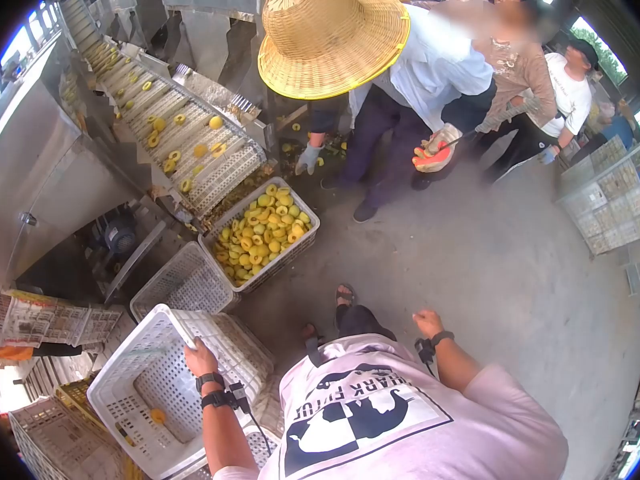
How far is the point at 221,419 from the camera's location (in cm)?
33.6

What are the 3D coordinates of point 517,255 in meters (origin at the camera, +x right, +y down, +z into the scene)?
(1.634, 0.120, 1.553)

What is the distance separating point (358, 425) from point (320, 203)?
1.404m

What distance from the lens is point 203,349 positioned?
1.545ft

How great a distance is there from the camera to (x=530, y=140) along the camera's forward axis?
1088 millimetres

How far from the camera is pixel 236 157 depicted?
3.236ft

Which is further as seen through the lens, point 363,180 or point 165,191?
point 363,180

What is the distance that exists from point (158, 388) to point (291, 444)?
0.816 metres

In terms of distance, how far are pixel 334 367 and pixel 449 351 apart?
0.889 ft

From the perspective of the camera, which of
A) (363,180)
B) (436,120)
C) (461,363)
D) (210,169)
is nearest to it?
(461,363)

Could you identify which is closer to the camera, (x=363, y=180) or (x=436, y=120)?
(x=436, y=120)

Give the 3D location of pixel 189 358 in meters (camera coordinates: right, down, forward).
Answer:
(-0.301, 0.267, 0.456)

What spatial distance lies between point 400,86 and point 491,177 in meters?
1.464

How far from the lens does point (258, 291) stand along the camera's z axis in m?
1.397

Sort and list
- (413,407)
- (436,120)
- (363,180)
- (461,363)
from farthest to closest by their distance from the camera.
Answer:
(363,180)
(436,120)
(461,363)
(413,407)

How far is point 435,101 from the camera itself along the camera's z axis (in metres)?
0.601

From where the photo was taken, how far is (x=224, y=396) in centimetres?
39.7

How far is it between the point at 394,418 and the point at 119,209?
124.7cm

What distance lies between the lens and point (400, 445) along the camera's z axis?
0.155m

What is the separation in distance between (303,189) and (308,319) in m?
0.803

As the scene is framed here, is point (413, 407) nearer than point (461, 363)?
Yes

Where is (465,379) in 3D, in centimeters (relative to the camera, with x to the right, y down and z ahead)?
(27.4, 26.5, 35.0)

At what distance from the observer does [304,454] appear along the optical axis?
183mm
